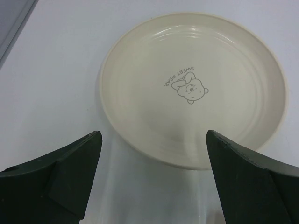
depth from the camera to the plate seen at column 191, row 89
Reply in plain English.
The distance from the camera to the plate seen at column 191, row 89 is 22.0cm.
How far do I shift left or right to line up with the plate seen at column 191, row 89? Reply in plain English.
The sideways correction needed to align the end effector with the plate seen at column 191, row 89 is 4.6cm to the right.
